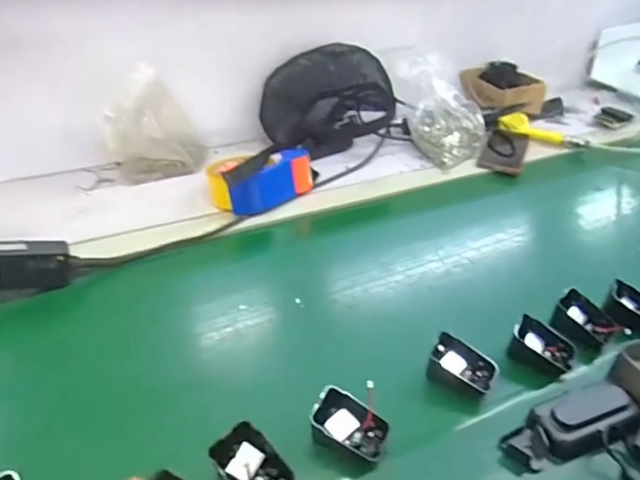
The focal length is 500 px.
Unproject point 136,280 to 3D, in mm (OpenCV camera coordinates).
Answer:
(-256, 57, 725)

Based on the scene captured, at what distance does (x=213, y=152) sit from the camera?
0.96 meters

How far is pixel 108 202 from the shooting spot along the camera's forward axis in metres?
0.81

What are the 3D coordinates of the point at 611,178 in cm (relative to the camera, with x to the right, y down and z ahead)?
(58.2, -12.3, 96.4)

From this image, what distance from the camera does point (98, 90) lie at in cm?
104.2

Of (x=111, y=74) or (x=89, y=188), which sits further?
(x=111, y=74)

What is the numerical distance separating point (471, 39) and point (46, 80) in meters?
0.99

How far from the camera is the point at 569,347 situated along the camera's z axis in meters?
0.53

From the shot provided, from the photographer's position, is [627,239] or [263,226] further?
[627,239]

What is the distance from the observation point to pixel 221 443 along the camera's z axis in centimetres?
42.2

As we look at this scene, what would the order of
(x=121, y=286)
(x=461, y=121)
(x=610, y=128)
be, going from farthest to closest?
1. (x=610, y=128)
2. (x=461, y=121)
3. (x=121, y=286)

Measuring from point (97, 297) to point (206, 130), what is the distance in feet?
1.54

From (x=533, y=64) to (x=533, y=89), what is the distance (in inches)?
12.17

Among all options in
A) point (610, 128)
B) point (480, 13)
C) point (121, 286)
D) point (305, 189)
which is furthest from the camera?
point (480, 13)

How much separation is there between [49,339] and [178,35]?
688 mm

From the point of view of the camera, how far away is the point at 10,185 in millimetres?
814

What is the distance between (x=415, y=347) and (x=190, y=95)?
0.74m

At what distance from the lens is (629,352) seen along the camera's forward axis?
0.48 metres

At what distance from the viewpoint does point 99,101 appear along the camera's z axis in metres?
1.04

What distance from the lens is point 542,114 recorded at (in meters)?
1.09

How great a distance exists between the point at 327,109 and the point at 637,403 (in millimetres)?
758

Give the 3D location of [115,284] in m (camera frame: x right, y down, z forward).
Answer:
(-0.280, 0.061, 0.712)

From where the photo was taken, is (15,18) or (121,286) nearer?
(121,286)
